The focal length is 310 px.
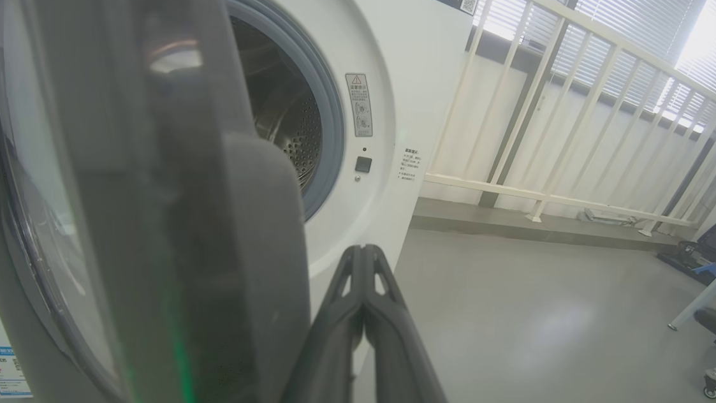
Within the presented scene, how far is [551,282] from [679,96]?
4.254 ft

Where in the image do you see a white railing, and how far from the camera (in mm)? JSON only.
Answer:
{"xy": [569, 103], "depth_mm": 1489}

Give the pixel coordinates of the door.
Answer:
[153, 231]

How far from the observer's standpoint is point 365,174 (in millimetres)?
470

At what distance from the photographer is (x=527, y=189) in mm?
1640

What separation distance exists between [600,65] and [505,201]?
30.54 inches

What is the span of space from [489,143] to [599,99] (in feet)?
1.858

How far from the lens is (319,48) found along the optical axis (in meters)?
0.389

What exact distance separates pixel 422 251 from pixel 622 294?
911mm

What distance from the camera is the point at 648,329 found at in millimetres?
1050

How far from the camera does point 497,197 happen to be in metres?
1.704

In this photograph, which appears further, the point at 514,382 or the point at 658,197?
the point at 658,197

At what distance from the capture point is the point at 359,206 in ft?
1.597

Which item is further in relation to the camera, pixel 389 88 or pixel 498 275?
pixel 498 275

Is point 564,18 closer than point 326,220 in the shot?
No

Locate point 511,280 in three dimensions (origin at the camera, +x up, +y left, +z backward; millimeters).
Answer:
(-313, -605, -1185)

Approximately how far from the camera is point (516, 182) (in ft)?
5.376

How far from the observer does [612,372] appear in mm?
813

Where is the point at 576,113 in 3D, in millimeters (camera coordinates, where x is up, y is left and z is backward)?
(437, -1089, -1516)
